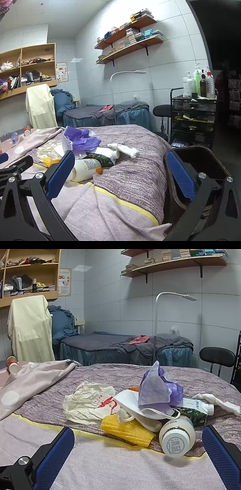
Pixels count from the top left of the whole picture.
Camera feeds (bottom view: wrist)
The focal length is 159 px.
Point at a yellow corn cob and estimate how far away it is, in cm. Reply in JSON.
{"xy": [125, 431], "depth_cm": 25.4}
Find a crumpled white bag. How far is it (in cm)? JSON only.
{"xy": [87, 405], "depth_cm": 35.8}
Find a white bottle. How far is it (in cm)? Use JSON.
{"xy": [177, 438], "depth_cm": 20.5}
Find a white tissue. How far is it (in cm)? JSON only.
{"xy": [219, 403], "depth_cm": 32.9}
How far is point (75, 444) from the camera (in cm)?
26.3
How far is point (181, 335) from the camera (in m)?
1.50
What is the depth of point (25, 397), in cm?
43.7
